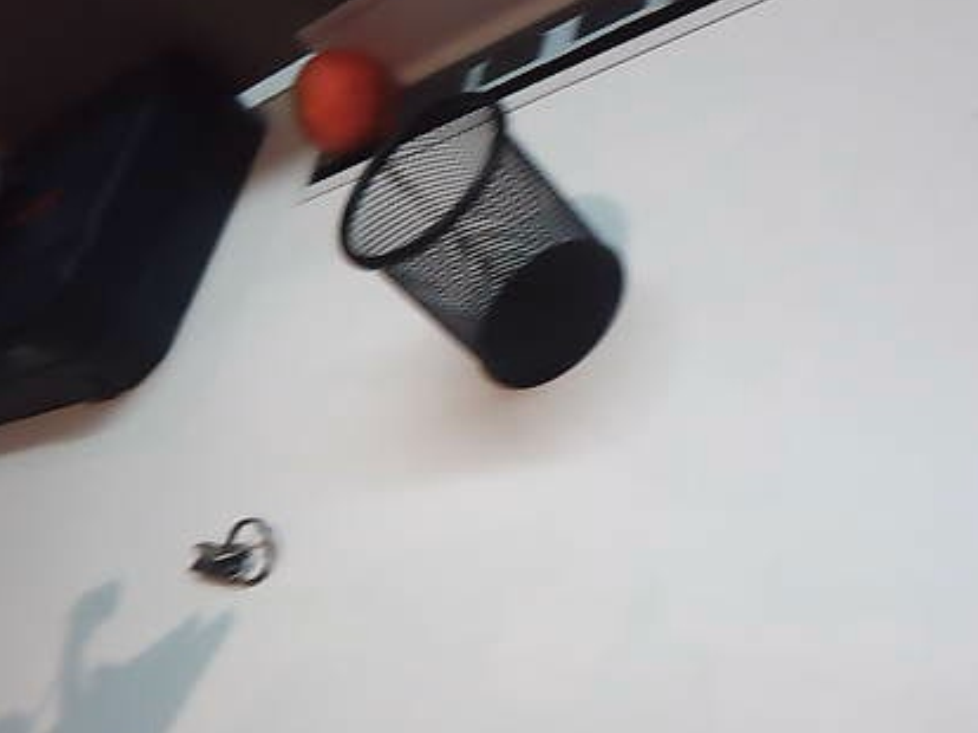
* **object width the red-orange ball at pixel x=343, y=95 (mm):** 65
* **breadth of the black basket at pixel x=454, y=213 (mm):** 72
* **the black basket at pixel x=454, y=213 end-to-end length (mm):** 129
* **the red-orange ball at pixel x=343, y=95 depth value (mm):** 713
